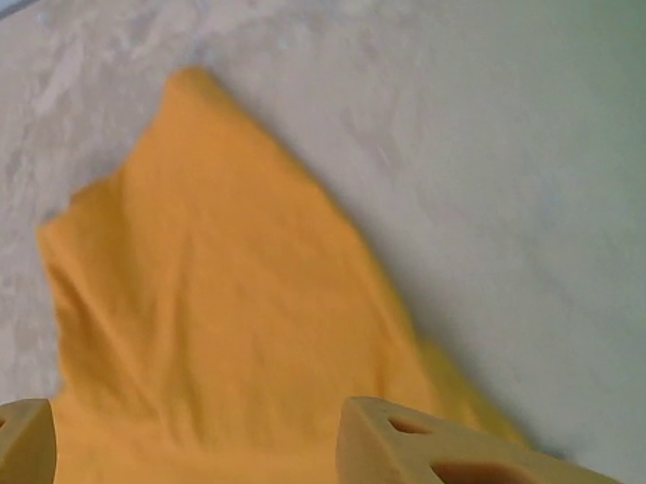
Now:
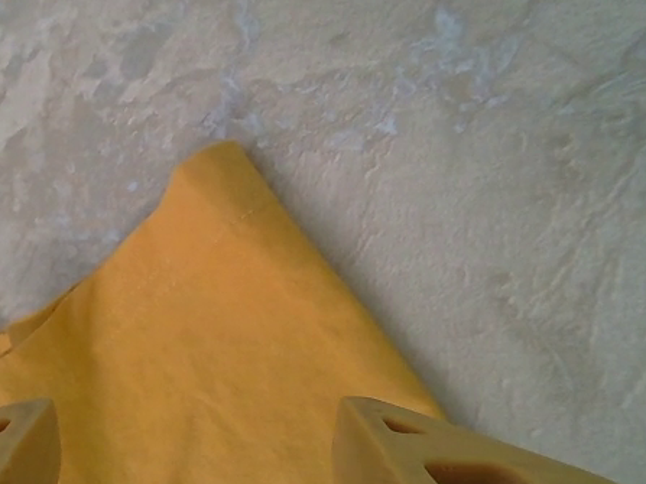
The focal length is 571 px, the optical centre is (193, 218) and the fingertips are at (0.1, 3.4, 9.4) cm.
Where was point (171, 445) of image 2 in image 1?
[178, 259]
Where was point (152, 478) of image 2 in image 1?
[168, 281]
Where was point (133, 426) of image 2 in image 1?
[153, 252]
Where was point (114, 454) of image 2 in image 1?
[142, 271]
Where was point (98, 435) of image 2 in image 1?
[131, 260]
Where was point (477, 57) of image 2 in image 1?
[324, 1]
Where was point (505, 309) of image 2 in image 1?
[352, 129]
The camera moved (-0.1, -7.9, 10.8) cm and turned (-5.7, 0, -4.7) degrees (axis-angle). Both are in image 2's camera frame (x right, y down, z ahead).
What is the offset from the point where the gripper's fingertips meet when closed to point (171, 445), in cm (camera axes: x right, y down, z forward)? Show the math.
Match in image 1: (178, 259)
Lens distortion: small
Corrected for the turn = (178, 259) rotated by (5.7, 0, 4.7) degrees = (177, 201)
Parallax in y = 201 - 445 = -244 px
Pixels from centre = 201 - 218 = -17 px
Depth = (focal length * move down - pixels from centre * move ahead) / parallax = (571 * (-7.9) - (-17) * 10.8) / (-244) = (-4510.9 - (-183.6)) / (-244) = -4327.3 / (-244) = 17.7 cm
Right of the camera = (x - centre x) * depth / focal length = (171 - 193) * 17.7 / 571 = -0.7 cm
Down from the camera = (y - centre y) * depth / focal length = (445 - 218) * 17.7 / 571 = 7.0 cm
Offset = (right, down, depth) - fingertips = (-0.7, 7.0, 17.7) - (0.1, 3.4, 9.4) = (-0.8, 3.6, 8.3) cm
Would the fingertips close on that exact spot? no
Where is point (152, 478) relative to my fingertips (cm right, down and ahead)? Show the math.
Match in image 1: (168, 281)
Lens distortion: small
Corrected for the turn = (168, 281) rotated by (5.7, 0, 4.7) degrees = (165, 222)
Parallax in y = 222 - 478 = -256 px
Pixels from centre = 222 - 218 = 4 px
Depth = (focal length * move down - pixels from centre * move ahead) / parallax = (571 * (-7.9) - 4 * 10.8) / (-256) = (-4510.9 - 43.2) / (-256) = -4554.1 / (-256) = 17.8 cm
Right of the camera = (x - centre x) * depth / focal length = (152 - 193) * 17.8 / 571 = -1.3 cm
Down from the camera = (y - centre y) * depth / focal length = (478 - 218) * 17.8 / 571 = 8.1 cm
Offset = (right, down, depth) - fingertips = (-1.3, 8.1, 17.8) - (0.1, 3.4, 9.4) = (-1.4, 4.7, 8.4) cm
Would the fingertips close on that exact spot? no
